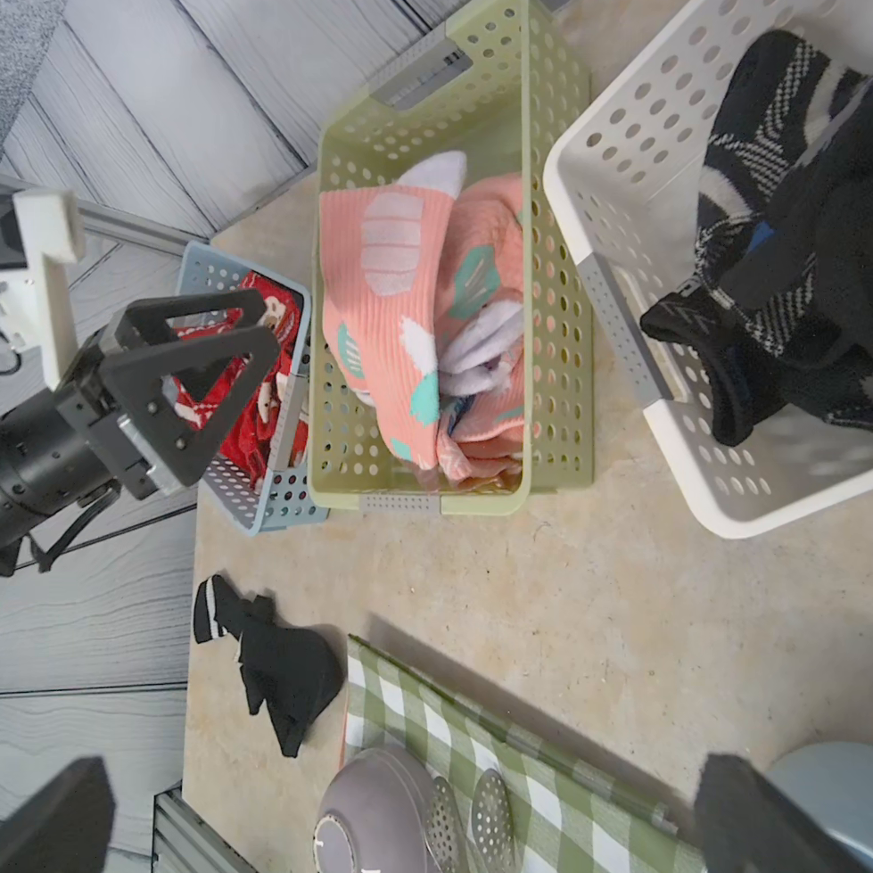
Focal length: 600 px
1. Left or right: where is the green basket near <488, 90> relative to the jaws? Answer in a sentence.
In the photo, the green basket near <488, 90> is found to the right of the gripper.
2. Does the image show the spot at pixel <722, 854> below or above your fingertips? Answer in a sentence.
The spot at pixel <722, 854> appears below the fingertips in the image.
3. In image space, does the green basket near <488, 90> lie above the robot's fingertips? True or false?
True.
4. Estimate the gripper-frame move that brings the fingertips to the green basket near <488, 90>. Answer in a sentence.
Measured from the fingertips in the gripper frame, the green basket near <488, 90> lies 5.4 centimetres right, 9.8 centimetres up and 42.9 centimetres forward.
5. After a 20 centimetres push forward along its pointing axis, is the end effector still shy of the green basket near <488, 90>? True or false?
true
